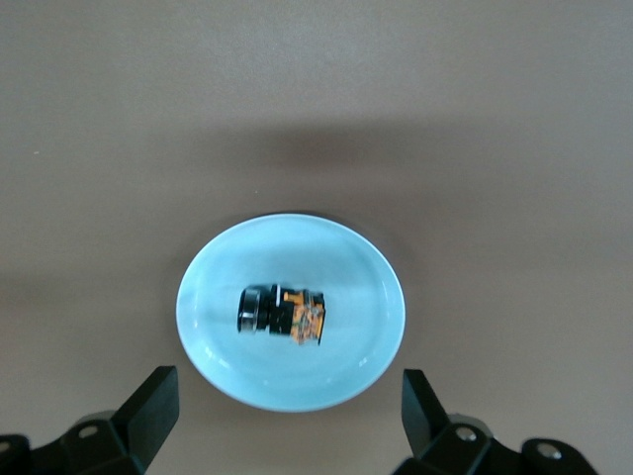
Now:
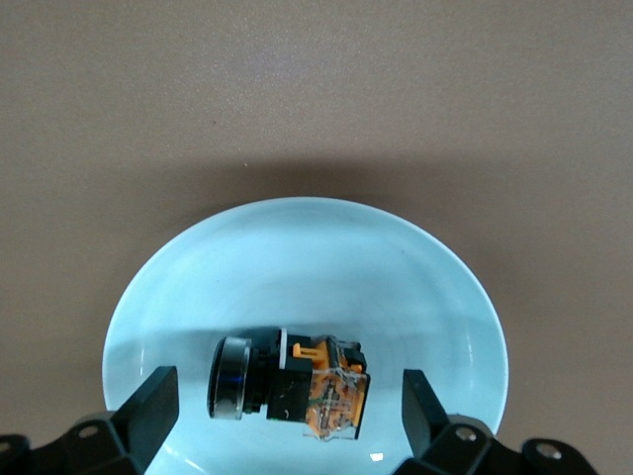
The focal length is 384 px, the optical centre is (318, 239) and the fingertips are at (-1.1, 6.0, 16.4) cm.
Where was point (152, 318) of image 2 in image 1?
[202, 278]
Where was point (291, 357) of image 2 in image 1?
[283, 300]
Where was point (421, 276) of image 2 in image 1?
[360, 259]
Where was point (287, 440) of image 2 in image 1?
[280, 346]
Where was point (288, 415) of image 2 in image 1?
[281, 331]
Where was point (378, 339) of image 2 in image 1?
[333, 290]
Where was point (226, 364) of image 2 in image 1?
[247, 303]
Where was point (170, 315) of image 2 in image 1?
[213, 276]
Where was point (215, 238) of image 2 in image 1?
[238, 234]
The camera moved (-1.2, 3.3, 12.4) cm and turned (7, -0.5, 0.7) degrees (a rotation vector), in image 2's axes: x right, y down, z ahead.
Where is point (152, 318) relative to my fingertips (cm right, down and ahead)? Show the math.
Match in image 1: (202, 278)
Lens distortion: small
Corrected for the turn = (202, 278) rotated by (-7, 0.5, -0.7) degrees = (204, 328)
Disparity in x = 204 - 152 = 52 px
Pixels from centre = 204 - 318 = -114 px
Depth = (focal length * move right - pixels from centre * move ahead) / disparity = (384 * (-1.2) - (-114) * 12.4) / 52 = (-460.8 - (-1413.6)) / 52 = 952.8 / 52 = 18.3 cm
Right of the camera = (x - centre x) * depth / focal length = (152 - 318) * 18.3 / 384 = -7.9 cm
Down from the camera = (y - centre y) * depth / focal length = (318 - 239) * 18.3 / 384 = 3.8 cm
From the fingertips = (right, down, depth) - fingertips = (-7.9, 3.8, 18.3) - (-1.1, 6.0, 16.4) = (-6.8, -2.2, 1.9) cm
If I closed now, would that point be between the fingertips? no
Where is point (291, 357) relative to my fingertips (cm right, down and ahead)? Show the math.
Match in image 1: (283, 300)
Lens distortion: small
Corrected for the turn = (283, 300) rotated by (-7, 0.5, -0.7) degrees = (287, 350)
Disparity in y = 350 - 357 = -7 px, too small to triangulate
Depth: about 16.3 cm
Right of the camera = (x - centre x) * depth / focal length = (291 - 318) * 16.3 / 384 = -1.1 cm
Down from the camera = (y - centre y) * depth / focal length = (357 - 239) * 16.3 / 384 = 5.0 cm
From the fingertips = (right, down, depth) - fingertips = (-1.1, 5.0, 16.3) - (-1.1, 6.0, 16.4) = (0.0, -1.0, -0.1) cm
If I closed now, would that point be between the fingertips? yes
